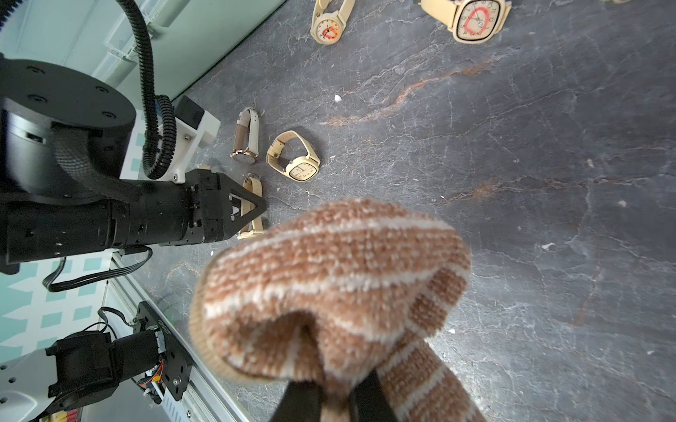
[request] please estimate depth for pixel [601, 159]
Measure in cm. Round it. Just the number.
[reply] 16
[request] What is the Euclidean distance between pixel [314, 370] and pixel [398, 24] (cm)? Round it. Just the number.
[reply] 29
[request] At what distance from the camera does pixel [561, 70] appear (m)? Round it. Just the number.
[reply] 0.18
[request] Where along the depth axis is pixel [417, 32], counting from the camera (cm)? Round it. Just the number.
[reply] 23
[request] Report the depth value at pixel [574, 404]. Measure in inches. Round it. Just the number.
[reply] 6
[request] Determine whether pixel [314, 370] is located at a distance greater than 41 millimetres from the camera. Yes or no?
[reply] yes
